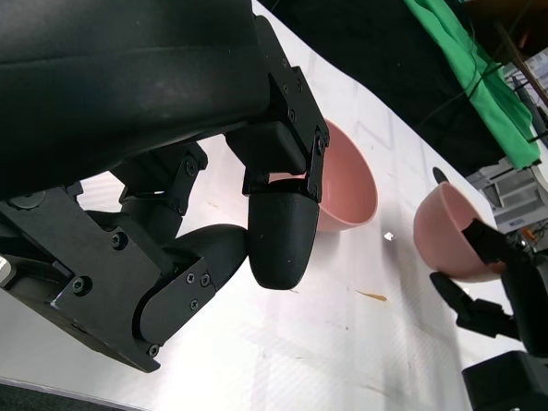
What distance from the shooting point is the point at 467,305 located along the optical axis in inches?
14.21

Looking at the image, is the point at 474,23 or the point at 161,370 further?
the point at 474,23

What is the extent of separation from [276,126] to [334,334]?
0.249 meters

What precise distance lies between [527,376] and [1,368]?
28.8 cm

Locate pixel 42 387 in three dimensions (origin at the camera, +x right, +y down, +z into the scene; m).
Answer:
(-0.113, 0.089, 0.179)

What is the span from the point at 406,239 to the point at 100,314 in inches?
17.56

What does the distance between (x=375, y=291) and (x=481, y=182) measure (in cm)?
88.1

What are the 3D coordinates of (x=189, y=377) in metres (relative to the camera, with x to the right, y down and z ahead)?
(-0.052, 0.106, 0.225)

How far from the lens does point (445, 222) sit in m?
0.371

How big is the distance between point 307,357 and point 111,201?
0.188 meters

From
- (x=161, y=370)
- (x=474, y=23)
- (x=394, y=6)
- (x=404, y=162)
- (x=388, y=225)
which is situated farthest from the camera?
(x=474, y=23)

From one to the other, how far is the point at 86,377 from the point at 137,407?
33 mm

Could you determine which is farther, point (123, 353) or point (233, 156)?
point (233, 156)

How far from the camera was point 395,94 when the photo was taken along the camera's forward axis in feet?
2.898

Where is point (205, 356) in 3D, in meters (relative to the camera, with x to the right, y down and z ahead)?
(-0.044, 0.098, 0.237)

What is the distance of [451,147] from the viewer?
99.5cm

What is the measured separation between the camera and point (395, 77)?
0.849 meters

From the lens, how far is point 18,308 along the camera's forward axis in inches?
7.32

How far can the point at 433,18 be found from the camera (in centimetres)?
77.5

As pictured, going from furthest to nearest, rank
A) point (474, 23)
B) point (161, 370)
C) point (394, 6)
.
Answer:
point (474, 23) → point (394, 6) → point (161, 370)

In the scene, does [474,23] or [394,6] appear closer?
[394,6]

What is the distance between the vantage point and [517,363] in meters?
0.227

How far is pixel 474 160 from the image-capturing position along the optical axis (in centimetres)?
102.5
